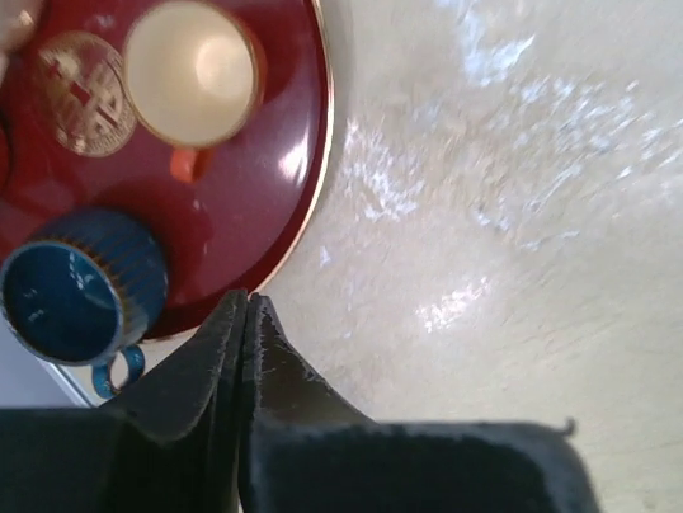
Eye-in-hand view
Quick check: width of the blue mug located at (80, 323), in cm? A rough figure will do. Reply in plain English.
The breadth of the blue mug located at (80, 323) is about 8 cm.

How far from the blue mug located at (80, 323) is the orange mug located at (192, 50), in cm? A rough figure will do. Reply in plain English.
Straight-line distance, the orange mug located at (192, 50) to the blue mug located at (80, 323): 18 cm.

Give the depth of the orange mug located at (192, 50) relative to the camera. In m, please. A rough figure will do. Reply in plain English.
From the lens, the orange mug located at (192, 50) is about 0.25 m away.

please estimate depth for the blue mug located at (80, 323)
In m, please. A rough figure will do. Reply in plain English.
The depth of the blue mug located at (80, 323) is 0.33 m.

